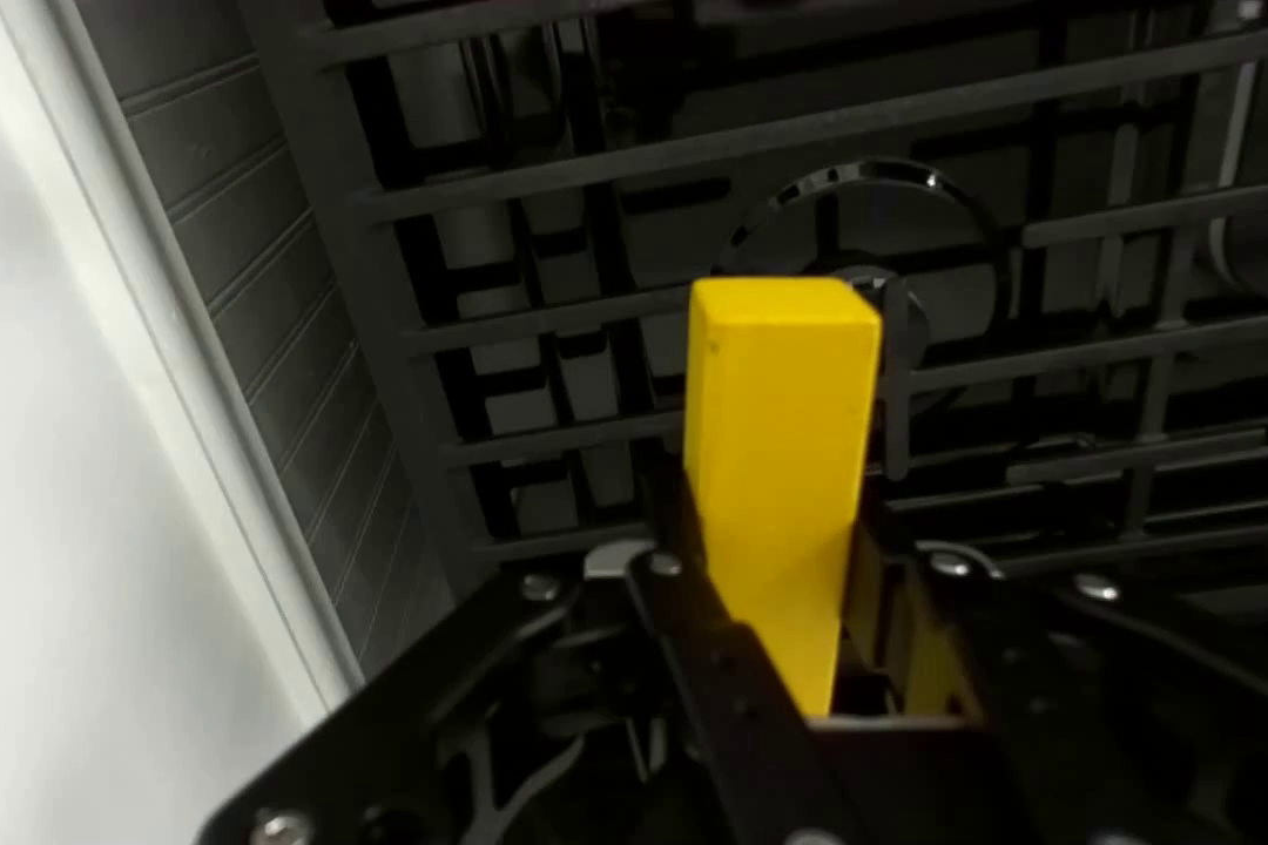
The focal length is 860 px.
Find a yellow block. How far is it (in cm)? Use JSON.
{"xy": [782, 356], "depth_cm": 14.1}
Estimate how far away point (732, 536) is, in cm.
15.1
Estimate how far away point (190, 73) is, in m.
0.389
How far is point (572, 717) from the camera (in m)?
0.121
